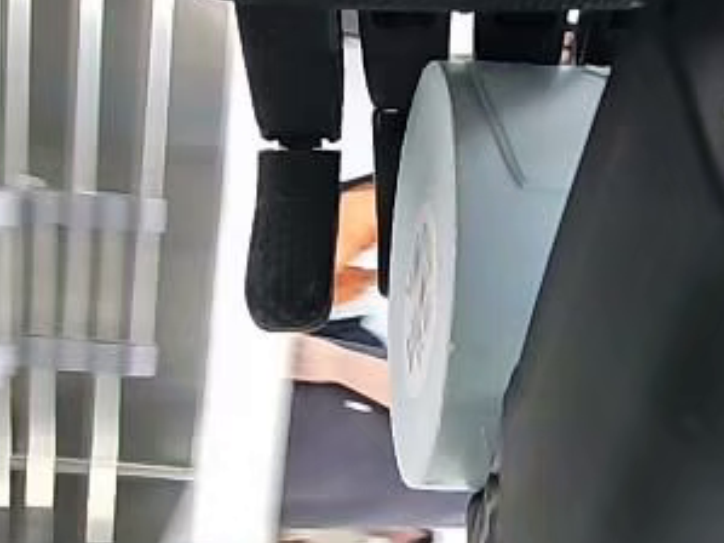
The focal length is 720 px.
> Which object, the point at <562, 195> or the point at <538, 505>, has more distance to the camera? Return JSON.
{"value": "point at <562, 195>"}
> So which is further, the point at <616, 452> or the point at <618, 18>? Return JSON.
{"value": "point at <618, 18>"}
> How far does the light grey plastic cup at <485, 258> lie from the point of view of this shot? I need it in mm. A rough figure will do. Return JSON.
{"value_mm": 86}
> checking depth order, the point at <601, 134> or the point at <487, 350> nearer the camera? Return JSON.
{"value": "point at <601, 134>"}
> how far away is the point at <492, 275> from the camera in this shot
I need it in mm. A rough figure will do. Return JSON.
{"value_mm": 86}
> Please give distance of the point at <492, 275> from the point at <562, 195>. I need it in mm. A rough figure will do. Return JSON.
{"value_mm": 14}
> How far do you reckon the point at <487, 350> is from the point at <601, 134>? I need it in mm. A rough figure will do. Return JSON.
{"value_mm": 37}
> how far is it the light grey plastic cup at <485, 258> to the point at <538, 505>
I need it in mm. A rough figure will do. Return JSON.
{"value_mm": 30}
